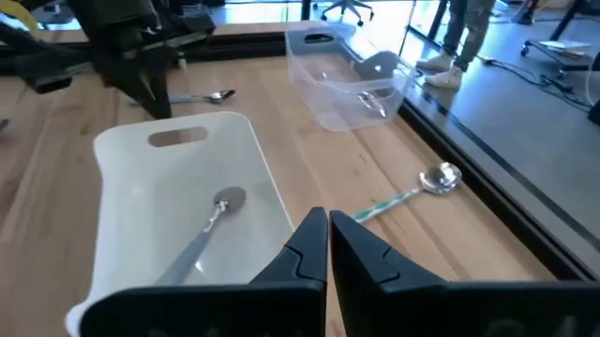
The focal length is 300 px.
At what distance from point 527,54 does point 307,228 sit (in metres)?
3.846

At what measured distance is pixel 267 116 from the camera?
1.483 ft

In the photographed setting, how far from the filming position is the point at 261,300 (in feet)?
0.111

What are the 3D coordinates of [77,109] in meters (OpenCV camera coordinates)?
(-0.324, -0.084, 0.425)

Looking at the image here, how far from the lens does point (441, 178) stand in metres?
0.365

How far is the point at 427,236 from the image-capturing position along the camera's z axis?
12.61 inches

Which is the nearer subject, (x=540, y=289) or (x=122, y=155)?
(x=540, y=289)

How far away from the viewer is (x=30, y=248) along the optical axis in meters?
0.271

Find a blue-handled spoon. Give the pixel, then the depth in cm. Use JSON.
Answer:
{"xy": [412, 191], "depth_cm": 36.3}

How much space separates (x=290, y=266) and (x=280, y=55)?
0.596 m

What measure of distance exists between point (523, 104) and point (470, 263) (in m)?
2.602

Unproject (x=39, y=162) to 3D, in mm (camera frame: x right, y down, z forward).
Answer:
(-308, -7, 347)

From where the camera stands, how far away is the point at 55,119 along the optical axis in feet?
1.325

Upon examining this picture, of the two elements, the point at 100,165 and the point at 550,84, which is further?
the point at 550,84

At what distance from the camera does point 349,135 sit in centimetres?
43.7

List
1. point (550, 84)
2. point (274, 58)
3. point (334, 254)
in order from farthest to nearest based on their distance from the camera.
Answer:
1. point (550, 84)
2. point (274, 58)
3. point (334, 254)

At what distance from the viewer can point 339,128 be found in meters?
0.438

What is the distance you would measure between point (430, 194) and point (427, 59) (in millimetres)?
2596
